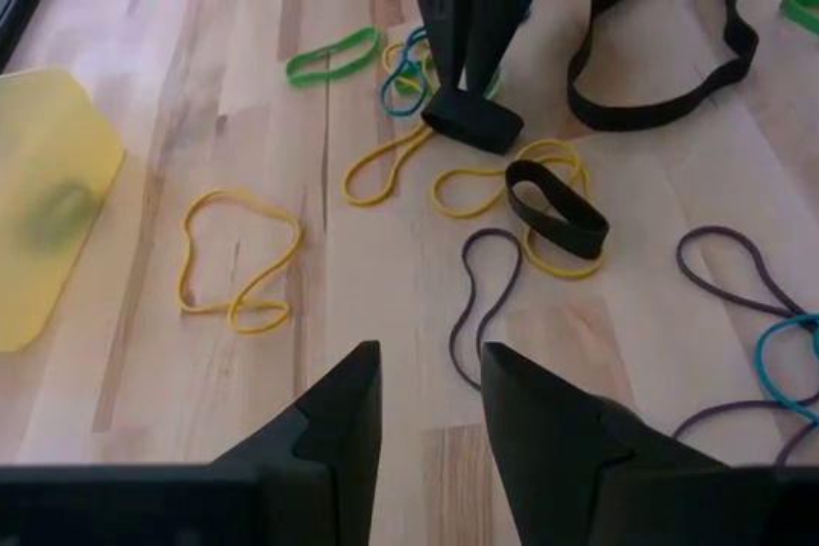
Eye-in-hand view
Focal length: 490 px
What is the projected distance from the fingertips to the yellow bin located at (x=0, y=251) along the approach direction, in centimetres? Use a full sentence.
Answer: Counting only the direction the gripper points, the yellow bin located at (x=0, y=251) is ahead of the jaw tips by 16.6 cm.
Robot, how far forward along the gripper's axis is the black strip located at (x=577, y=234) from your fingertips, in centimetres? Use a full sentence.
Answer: Looking down the gripper's axis, the fingertips are behind the black strip located at (x=577, y=234) by 11.1 cm.
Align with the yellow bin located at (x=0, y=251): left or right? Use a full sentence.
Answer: Relative to the end effector, the yellow bin located at (x=0, y=251) falls on the left.
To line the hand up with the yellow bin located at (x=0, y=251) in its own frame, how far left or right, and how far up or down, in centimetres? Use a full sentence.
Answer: The in-plane displacement from the gripper axis to the yellow bin located at (x=0, y=251) amounts to 23.0 cm left and 2.4 cm down.
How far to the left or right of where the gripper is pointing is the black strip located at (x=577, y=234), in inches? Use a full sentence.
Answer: With respect to the gripper tips, the lateral displacement of the black strip located at (x=577, y=234) is 2.8 in right.
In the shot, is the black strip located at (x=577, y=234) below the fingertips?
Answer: No.
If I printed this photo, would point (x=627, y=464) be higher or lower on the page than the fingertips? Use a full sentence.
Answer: Point (x=627, y=464) is lower in the photo.
